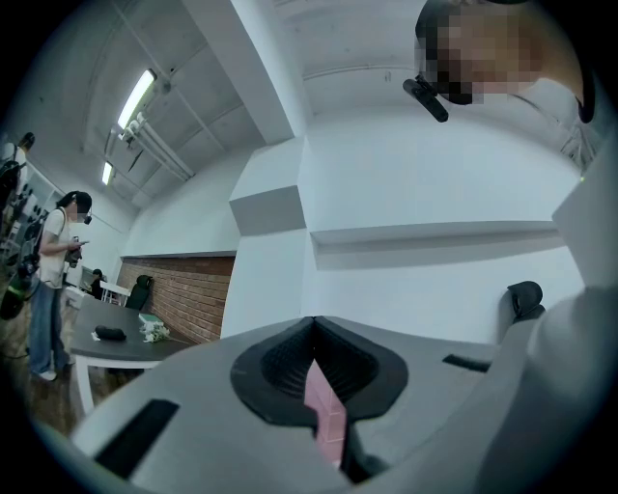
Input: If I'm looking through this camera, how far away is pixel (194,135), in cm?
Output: 153.5 centimetres.
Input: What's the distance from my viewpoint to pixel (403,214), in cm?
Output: I'd estimate 59.6 centimetres.
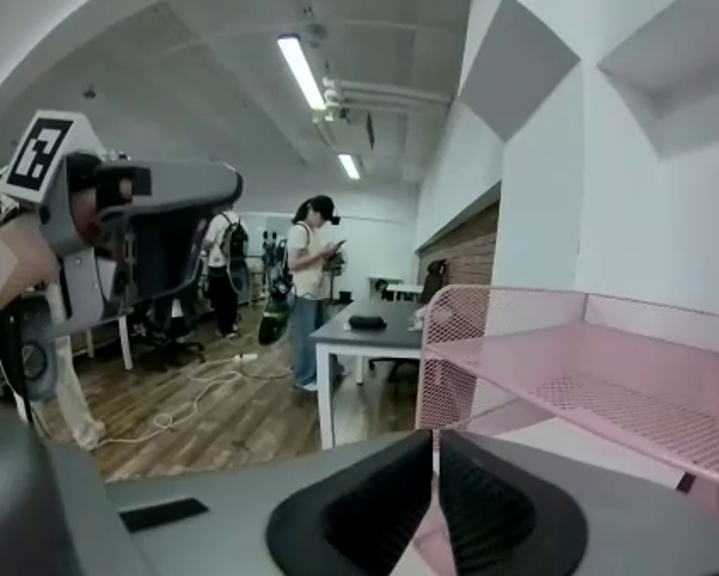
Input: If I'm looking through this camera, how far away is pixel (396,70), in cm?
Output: 247.1 centimetres.
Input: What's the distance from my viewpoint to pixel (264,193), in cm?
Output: I'd estimate 607.6 centimetres.
